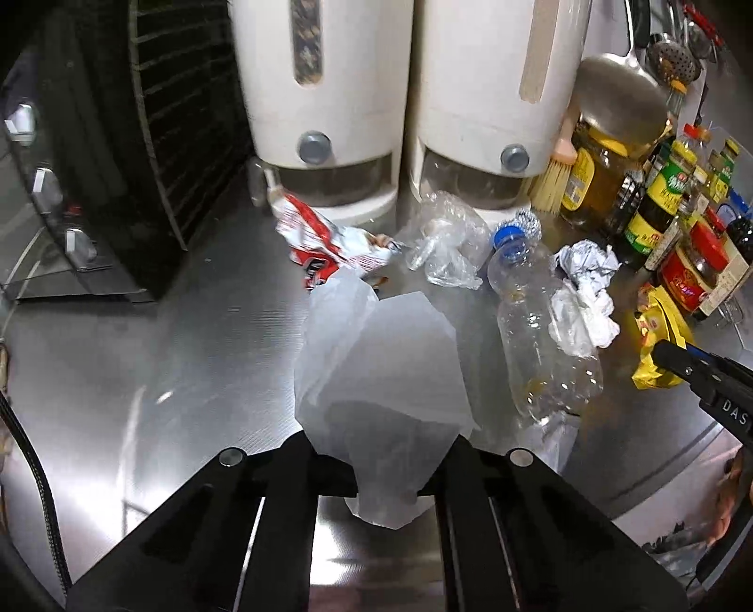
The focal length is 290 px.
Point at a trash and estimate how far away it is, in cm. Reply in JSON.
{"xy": [448, 238], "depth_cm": 22.9}
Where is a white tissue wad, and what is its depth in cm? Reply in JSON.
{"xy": [380, 390], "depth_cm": 7.7}
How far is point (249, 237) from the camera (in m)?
0.279
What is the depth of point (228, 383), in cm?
18.4
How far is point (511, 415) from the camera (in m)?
0.174
